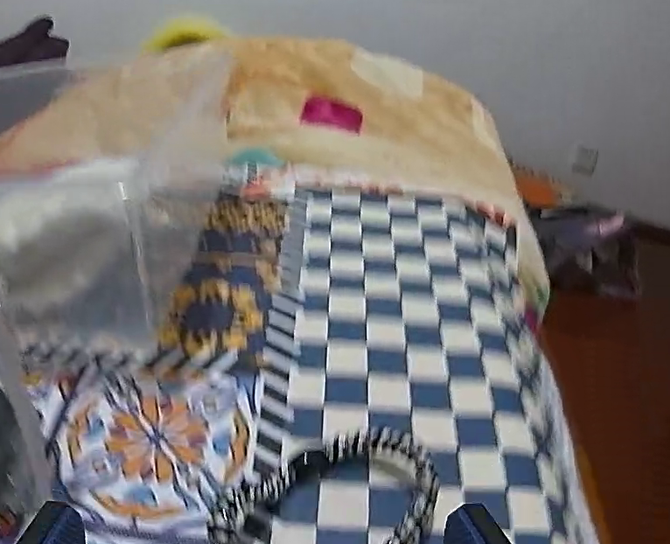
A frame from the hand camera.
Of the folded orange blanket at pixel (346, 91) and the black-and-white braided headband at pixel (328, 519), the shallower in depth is the black-and-white braided headband.
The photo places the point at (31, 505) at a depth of 0.13 m.
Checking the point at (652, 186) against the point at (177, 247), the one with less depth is the point at (177, 247).
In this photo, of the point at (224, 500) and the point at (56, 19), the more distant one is the point at (56, 19).
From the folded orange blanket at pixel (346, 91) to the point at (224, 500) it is 0.71 m.
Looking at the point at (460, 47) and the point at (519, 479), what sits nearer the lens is the point at (519, 479).
